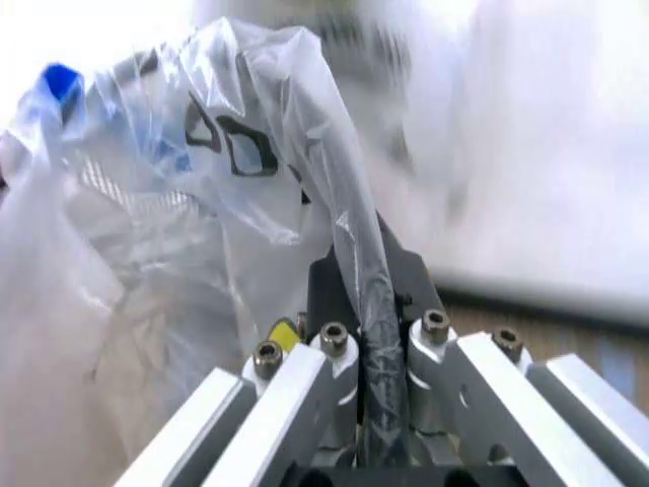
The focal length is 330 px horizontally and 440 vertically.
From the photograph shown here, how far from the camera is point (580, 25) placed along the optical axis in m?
0.278

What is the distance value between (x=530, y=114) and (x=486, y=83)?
0.171ft

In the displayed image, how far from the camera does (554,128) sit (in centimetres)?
33.2

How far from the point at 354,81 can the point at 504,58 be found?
0.143 meters

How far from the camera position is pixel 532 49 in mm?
297

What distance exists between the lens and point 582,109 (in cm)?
31.4

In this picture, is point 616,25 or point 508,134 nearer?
point 616,25

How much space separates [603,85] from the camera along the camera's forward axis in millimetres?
298

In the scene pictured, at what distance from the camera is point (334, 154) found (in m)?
0.113

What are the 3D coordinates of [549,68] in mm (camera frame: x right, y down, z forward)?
(210, -126, 302)

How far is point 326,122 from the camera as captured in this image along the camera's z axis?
0.113 metres

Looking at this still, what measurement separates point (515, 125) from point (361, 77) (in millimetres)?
168

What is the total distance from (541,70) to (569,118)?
0.167 ft

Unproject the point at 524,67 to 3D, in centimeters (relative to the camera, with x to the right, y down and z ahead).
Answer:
(19.1, -12.9, 30.8)

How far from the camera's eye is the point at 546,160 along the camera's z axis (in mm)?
356
